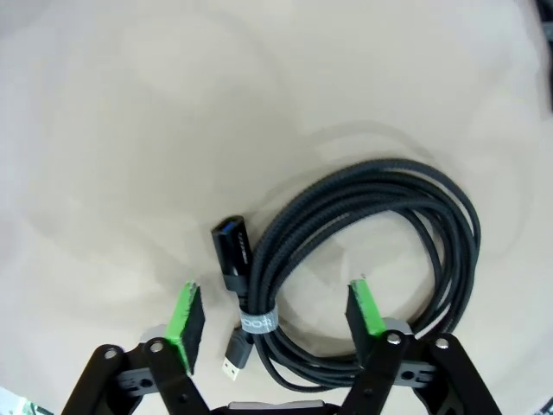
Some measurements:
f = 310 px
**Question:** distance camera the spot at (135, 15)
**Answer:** The depth is 9.7 cm.

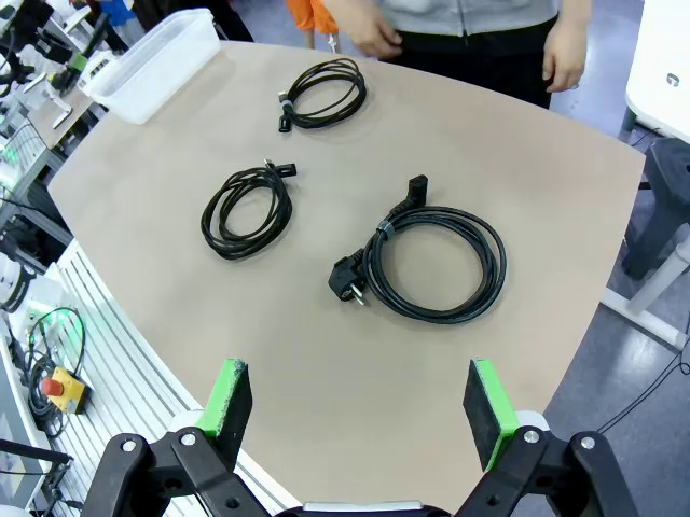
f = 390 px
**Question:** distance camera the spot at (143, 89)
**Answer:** The depth is 72.1 cm.

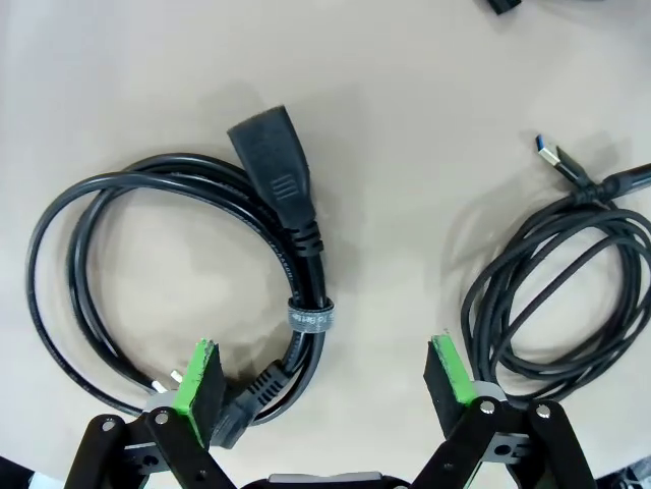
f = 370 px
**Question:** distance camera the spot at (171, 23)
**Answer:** The depth is 12.8 cm.

